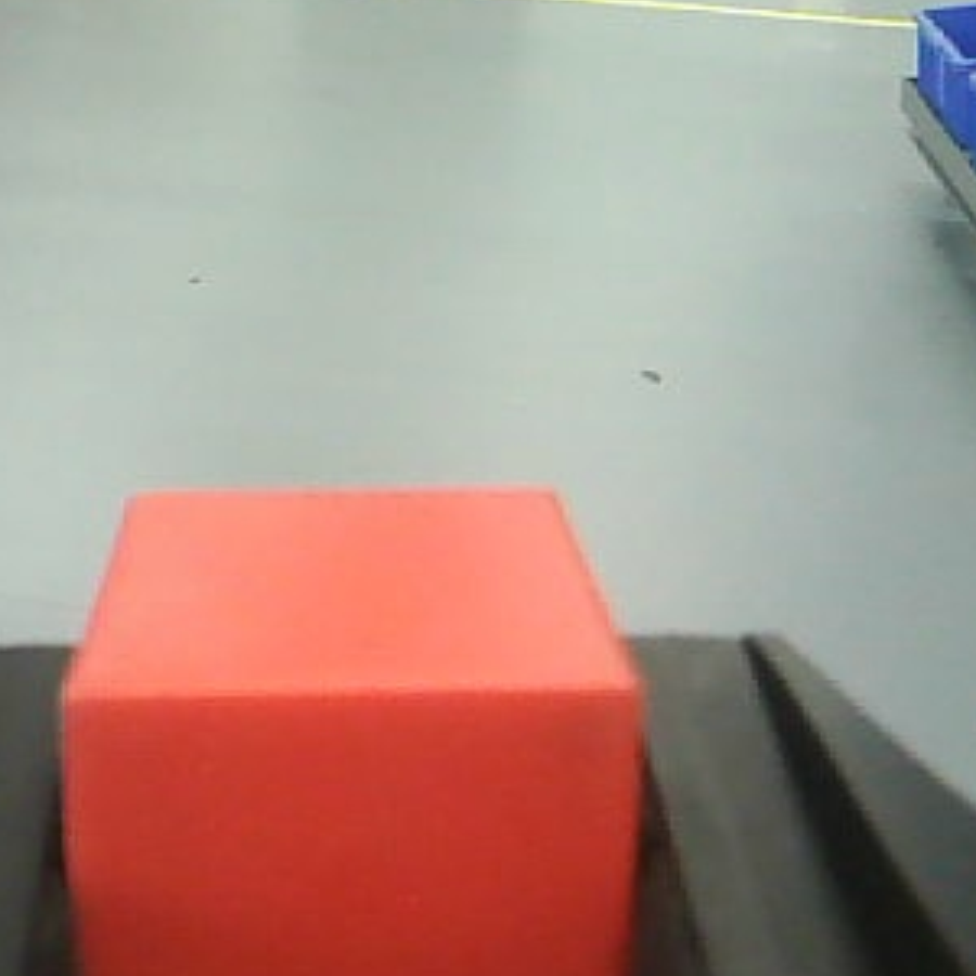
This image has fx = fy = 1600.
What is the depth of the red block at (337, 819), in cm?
9.0
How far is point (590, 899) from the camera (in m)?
0.09
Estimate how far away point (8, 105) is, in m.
3.23
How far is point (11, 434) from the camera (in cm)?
206.1
